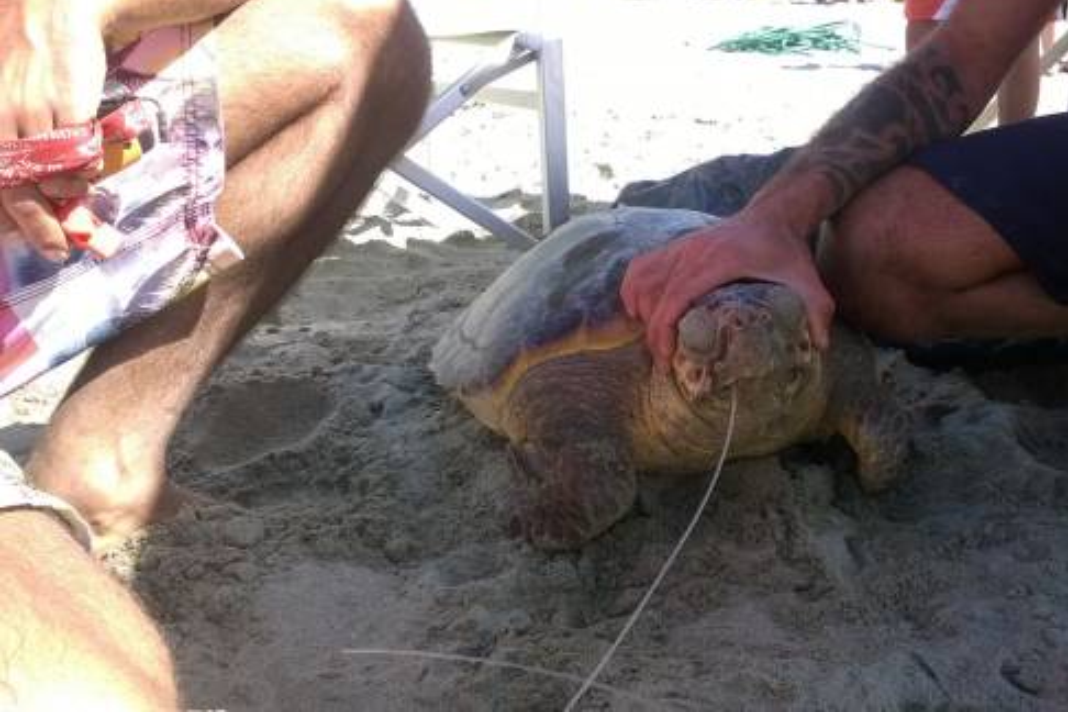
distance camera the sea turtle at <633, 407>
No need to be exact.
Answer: About 209 centimeters.
